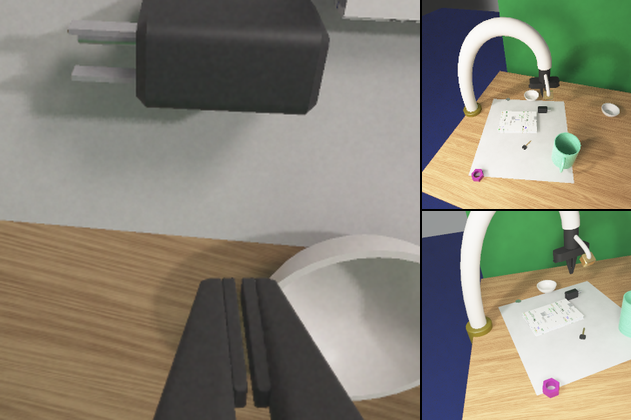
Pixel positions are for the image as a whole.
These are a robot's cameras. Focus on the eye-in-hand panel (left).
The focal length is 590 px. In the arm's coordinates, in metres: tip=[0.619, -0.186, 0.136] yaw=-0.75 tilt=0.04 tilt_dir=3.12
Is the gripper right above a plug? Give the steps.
Plug: pixel (217, 51)
Going straight down, the gripper lands at: (221, 89)
Error right in the picture ≈ -0.002 m
Error up in the picture ≈ 0.011 m
Picture right, in the arm's axes = (cos(yaw), sin(yaw)) = (cos(-0.75), sin(-0.75)) = (0.732, -0.682)
Picture up, in the arm's axes = (-sin(yaw), cos(yaw)) = (0.682, 0.732)
Move = error right × picture right + error up × picture up = -0.002 × (0.732, -0.682) + 0.011 × (0.682, 0.732) = (0.006, 0.009) m
Goal = tip + move = (0.619, -0.186) + (0.006, 0.009) = (0.625, -0.177) m
Distance to move = √(0.006² + 0.009²) = 0.011 m
Lined up (within 0.02 m)? 0.011 < 0.02, so yes
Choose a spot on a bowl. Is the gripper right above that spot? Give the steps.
Bowl: pixel (380, 311)
Going straight down, the gripper lands at: (221, 89)
Error right in the picture ≈ 0.069 m
Error up in the picture ≈ -0.109 m
Picture right, in the arm's axes = (cos(yaw), sin(yaw)) = (cos(-0.75), sin(-0.75)) = (0.732, -0.682)
Picture up, in the arm's axes = (-sin(yaw), cos(yaw)) = (0.682, 0.732)
Move = error right × picture right + error up × picture up = 0.069 × (0.732, -0.682) + (-0.109) × (0.682, 0.732) = (-0.024, -0.127) m
Goal = tip + move = (0.619, -0.186) + (-0.024, -0.127) = (0.595, -0.313) m
Distance to move = √((-0.024)² + (-0.127)²) = 0.129 m
Lined up (within 0.02 m)? 0.129 ≥ 0.02, so no
